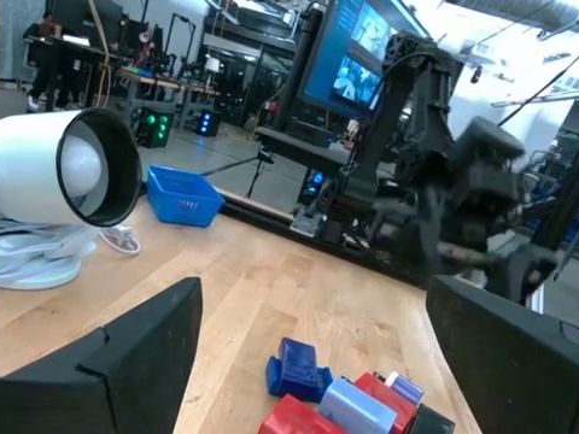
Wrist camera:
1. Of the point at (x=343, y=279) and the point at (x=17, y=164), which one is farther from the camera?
As for the point at (x=17, y=164) and the point at (x=343, y=279), the farther away is the point at (x=343, y=279).
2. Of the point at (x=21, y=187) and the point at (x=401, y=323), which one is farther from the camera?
As for the point at (x=401, y=323) and the point at (x=21, y=187), the farther away is the point at (x=401, y=323).
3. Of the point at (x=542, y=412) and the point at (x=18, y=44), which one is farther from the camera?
As for the point at (x=18, y=44) and the point at (x=542, y=412), the farther away is the point at (x=18, y=44).
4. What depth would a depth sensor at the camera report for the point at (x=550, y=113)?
The estimated depth of the point at (x=550, y=113) from the camera is 391.3cm.
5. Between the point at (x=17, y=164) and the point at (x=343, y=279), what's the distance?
The straight-line distance between the point at (x=17, y=164) and the point at (x=343, y=279) is 48.8cm.
